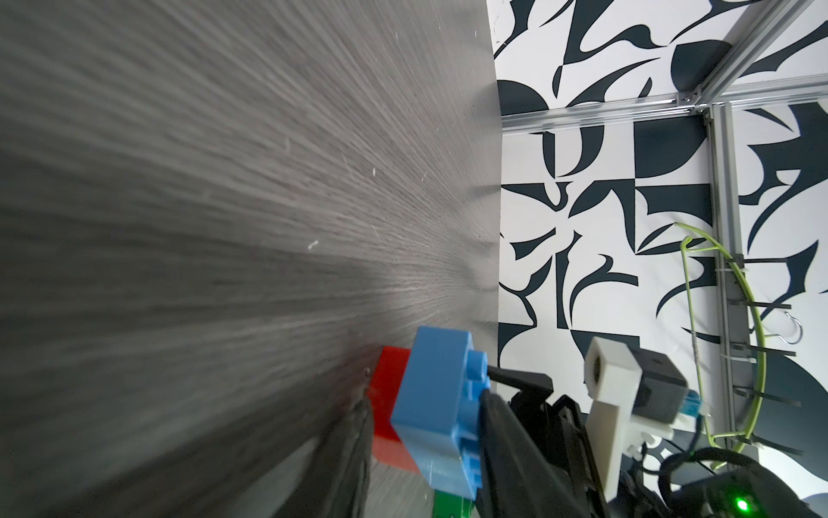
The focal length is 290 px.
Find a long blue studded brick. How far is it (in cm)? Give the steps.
Location: (446, 378)
Endpoints: (394, 408), (477, 415)
Size in the image = √((477 - 394)² + (415 - 408)²) = 83 px
Physical size ≈ 2.4 cm
Depth = focal length · physical size / size in the image = 290 · 2.4 / 83 = 8.4 cm
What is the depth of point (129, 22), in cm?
4.1
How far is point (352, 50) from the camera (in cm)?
9.3
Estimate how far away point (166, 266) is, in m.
0.046
